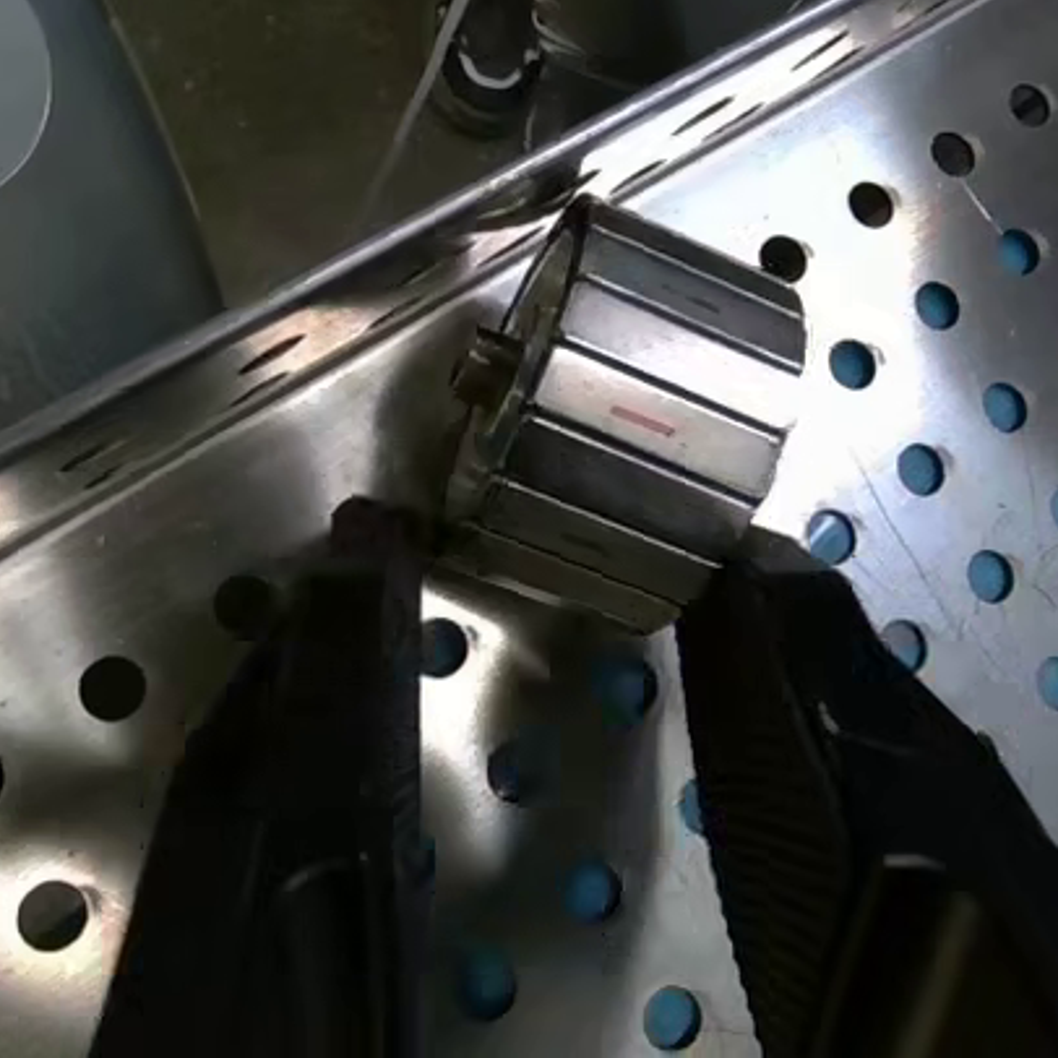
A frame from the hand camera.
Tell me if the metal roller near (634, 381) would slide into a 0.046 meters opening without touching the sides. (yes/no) yes
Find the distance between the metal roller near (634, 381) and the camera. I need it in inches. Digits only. 3.3
